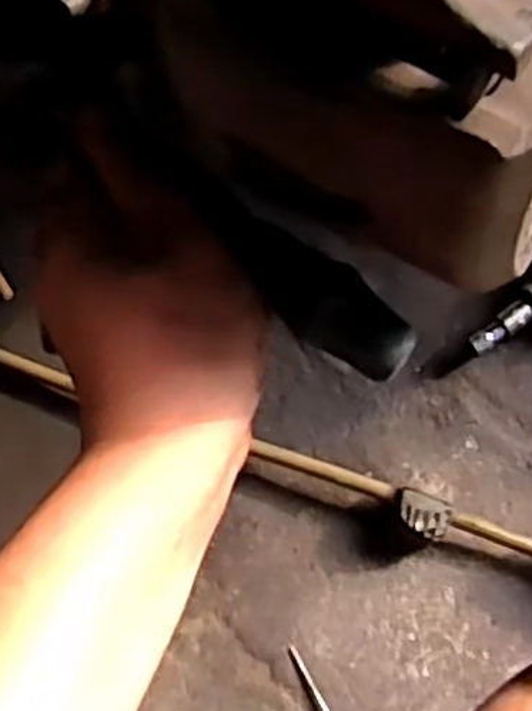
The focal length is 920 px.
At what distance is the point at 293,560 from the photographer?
0.683m

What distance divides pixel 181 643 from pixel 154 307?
44.0cm

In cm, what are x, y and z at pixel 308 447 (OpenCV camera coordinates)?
(3.4, 7.1, 70.8)

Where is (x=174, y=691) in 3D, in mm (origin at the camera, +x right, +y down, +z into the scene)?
(-64, 240, 665)

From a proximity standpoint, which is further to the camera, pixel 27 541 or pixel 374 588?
pixel 374 588

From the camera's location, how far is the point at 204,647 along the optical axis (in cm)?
67.1

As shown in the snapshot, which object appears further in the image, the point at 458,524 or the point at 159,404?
the point at 458,524

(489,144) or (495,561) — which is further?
(495,561)

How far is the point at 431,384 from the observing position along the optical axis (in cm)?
70.9

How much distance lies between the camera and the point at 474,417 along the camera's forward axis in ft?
2.299

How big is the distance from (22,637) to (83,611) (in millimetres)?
18

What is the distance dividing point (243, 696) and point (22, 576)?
425 millimetres

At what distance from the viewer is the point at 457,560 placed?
2.205 feet

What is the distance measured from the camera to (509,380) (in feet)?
2.326

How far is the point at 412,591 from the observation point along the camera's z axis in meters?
0.668

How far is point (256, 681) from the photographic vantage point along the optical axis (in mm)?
661

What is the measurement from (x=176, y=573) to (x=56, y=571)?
0.131ft

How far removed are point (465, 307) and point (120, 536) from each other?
0.480m

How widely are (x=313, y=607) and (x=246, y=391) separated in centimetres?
40.4

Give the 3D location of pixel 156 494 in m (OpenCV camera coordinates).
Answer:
(-0.034, 0.044, 0.292)

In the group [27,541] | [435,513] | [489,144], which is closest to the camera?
[489,144]

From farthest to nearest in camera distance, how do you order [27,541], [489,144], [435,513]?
1. [435,513]
2. [27,541]
3. [489,144]

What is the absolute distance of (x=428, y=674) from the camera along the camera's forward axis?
25.65 inches
